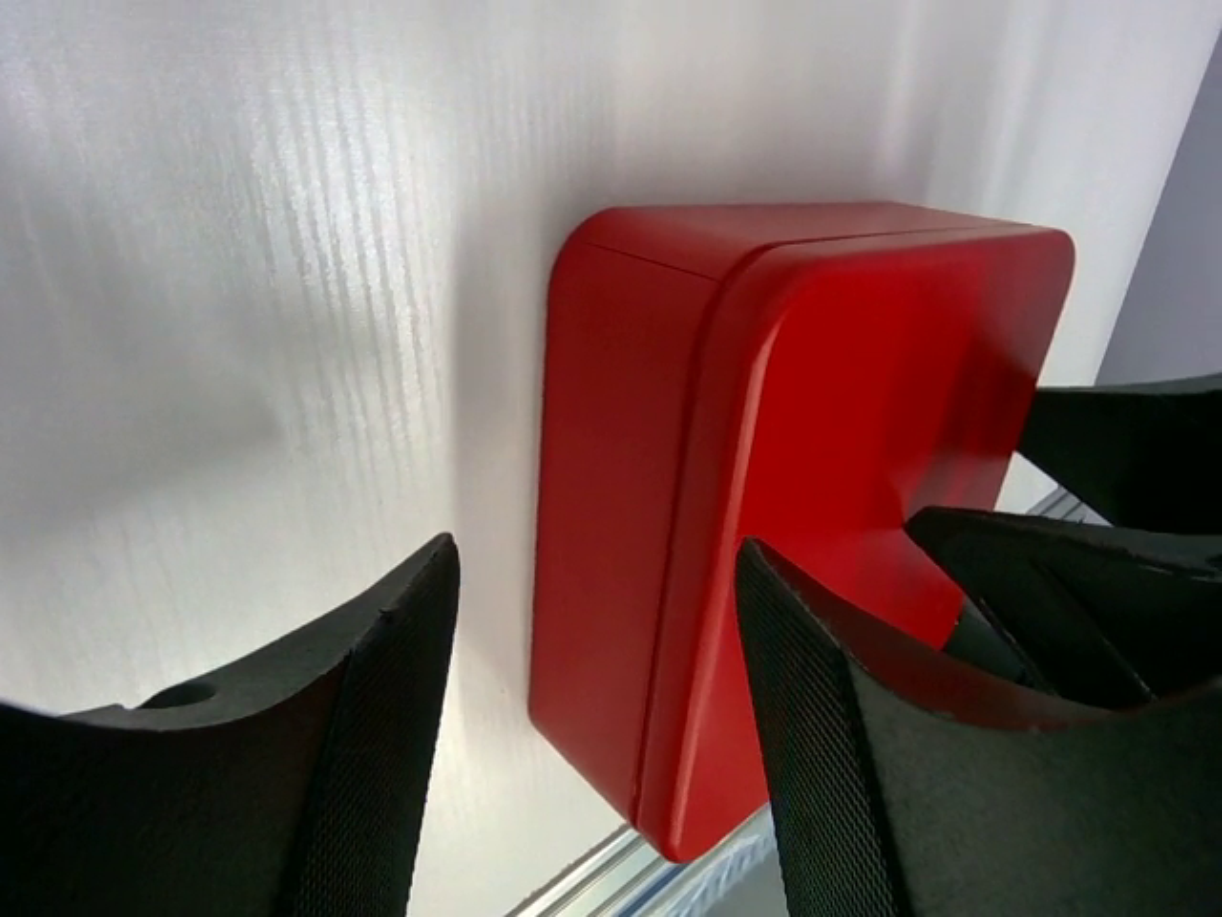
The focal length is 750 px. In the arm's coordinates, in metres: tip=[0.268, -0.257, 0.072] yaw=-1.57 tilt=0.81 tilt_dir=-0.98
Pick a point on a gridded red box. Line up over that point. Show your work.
Gridded red box: pixel (791, 377)
Spot straight below the gripper: (440, 453)
Offset right in the picture: about 0.047 m
Offset up in the picture: about 0.028 m
Picture right, in the arm's axes = (cos(yaw), sin(yaw)) = (cos(-1.57), sin(-1.57)) = (0.001, -1.000)
Picture up, in the arm's axes = (-sin(yaw), cos(yaw)) = (1.000, 0.001)
Move = offset right * picture right + offset up * picture up = 0.047 * (0.001, -1.000) + 0.028 * (1.000, 0.001) = (0.028, -0.047) m
Target = tip + move = (0.268, -0.257) + (0.028, -0.047) = (0.296, -0.304) m
Length of the move = sqrt(0.028^2 + (-0.047)^2) = 0.055 m
Already lined up (within 0.02 m)? 0.055 >= 0.02, so no
